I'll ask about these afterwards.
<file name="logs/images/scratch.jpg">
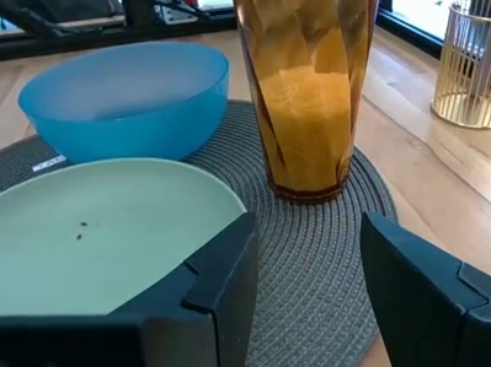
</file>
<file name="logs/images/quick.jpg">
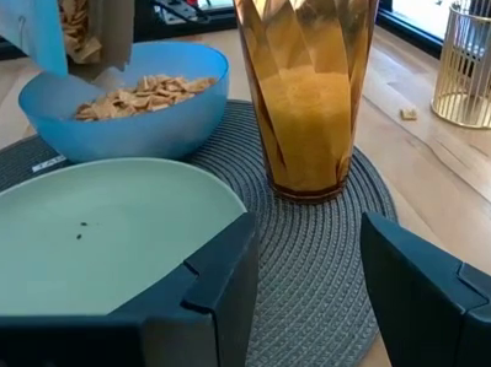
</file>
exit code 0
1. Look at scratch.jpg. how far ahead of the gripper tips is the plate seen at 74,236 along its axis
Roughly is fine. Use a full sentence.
The gripper's remaining advance to be level with the plate seen at 74,236 is 0.14 m.
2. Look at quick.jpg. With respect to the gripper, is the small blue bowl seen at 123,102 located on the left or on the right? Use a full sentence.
Compared with the jaws, the small blue bowl seen at 123,102 is off to the left.
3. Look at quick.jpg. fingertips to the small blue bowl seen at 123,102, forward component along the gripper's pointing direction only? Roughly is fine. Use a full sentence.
In the gripper's forward direction, the gap from the tips to the small blue bowl seen at 123,102 measures 0.27 m.
